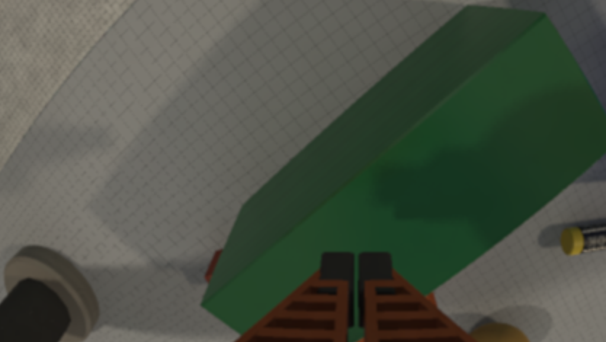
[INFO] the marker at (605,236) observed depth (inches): 8.8
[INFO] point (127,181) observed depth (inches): 10.0
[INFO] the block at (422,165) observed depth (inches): 5.3
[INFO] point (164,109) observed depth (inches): 9.2
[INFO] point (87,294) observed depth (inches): 11.4
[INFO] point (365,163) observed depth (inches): 5.4
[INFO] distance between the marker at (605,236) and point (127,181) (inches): 12.4
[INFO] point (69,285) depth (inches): 10.8
